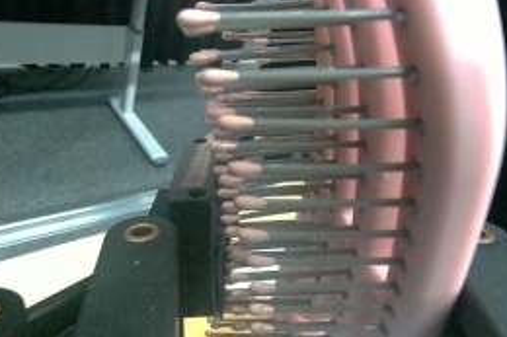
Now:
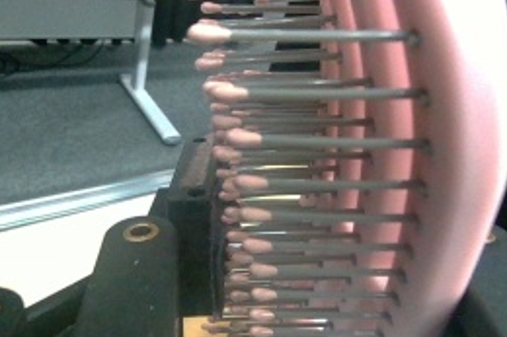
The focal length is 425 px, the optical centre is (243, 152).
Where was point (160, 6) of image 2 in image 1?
[148, 32]
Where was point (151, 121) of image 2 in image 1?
[139, 142]
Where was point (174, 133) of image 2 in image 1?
[162, 154]
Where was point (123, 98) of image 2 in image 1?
[113, 120]
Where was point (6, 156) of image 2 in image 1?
[1, 178]
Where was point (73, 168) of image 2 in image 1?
[65, 189]
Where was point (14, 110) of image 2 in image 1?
[7, 132]
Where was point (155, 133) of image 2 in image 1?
[143, 154]
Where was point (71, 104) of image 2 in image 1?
[62, 126]
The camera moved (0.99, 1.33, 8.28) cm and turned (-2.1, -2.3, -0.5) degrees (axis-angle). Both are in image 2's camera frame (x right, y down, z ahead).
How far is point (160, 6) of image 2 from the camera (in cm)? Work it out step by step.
In image 1: (148, 32)
Lens distortion: small
Without the rotation = (148, 32) rotated by (2.1, 2.3, 0.5) degrees = (166, 15)
Parallax in y = 15 - 6 = 9 px, too small to triangulate
Depth by eye ≈ 207.0 cm
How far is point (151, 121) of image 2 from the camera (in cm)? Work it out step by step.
In image 1: (139, 142)
Lens distortion: small
Without the rotation = (139, 142) rotated by (2.1, 2.3, 0.5) degrees = (157, 126)
Parallax in x = 157 - 151 = 6 px, too small to triangulate
Depth by eye ≈ 161.2 cm
